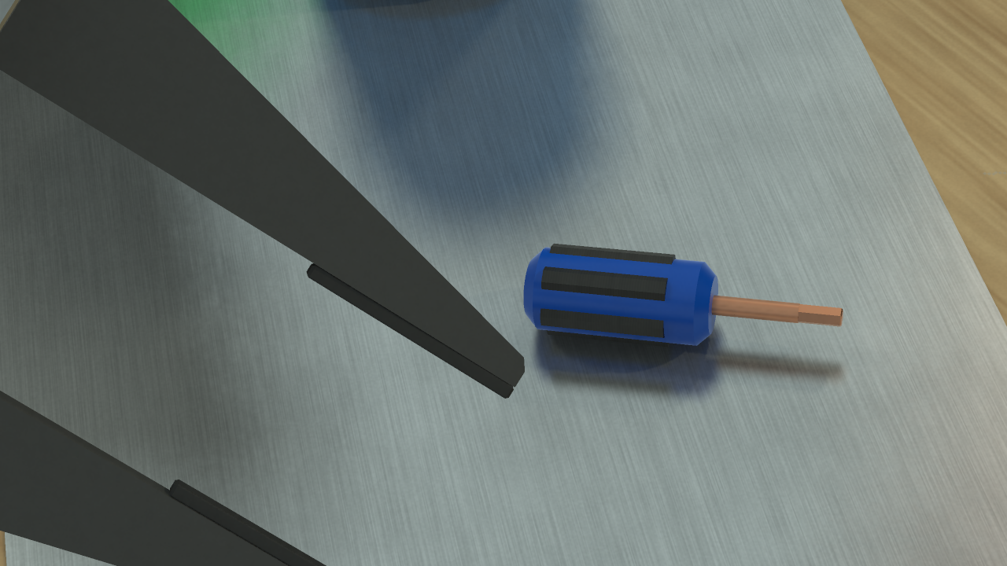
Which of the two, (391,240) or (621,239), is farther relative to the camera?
(621,239)

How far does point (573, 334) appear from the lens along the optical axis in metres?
0.465

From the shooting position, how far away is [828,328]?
1.514 feet

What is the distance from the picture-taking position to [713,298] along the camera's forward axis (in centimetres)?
45.5

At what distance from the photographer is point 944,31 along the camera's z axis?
519mm

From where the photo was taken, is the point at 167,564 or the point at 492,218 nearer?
the point at 167,564

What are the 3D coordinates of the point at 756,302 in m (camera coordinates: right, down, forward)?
(0.059, 0.005, 0.453)

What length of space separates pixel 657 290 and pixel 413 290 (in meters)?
0.140

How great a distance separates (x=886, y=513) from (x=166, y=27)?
205 millimetres

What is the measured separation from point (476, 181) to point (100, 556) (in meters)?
0.213

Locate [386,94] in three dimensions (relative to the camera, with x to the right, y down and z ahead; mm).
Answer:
(-32, -52, 531)

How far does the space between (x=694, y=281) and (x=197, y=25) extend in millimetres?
188

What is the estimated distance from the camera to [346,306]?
0.485 metres

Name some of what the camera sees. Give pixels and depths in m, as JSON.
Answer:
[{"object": "screwdriver", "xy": [640, 297], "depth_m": 0.451}]

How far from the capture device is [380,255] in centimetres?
31.7

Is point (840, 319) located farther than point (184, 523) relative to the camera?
Yes

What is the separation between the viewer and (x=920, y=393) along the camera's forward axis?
0.446 meters

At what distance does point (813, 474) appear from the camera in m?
0.436
